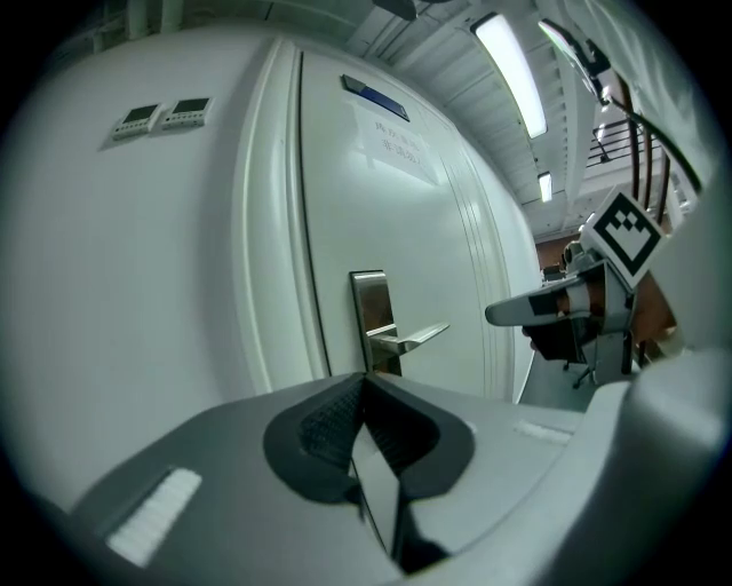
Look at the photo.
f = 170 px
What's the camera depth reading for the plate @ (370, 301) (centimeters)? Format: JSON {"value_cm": 27.9}
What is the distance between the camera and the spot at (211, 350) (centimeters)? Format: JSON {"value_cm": 16.3}
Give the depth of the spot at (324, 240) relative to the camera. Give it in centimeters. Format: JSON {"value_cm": 25.8}
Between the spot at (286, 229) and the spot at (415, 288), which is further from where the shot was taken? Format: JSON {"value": "spot at (415, 288)"}
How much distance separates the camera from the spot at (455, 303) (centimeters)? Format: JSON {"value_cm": 44.0}
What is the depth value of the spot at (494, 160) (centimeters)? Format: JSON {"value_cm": 146.7}
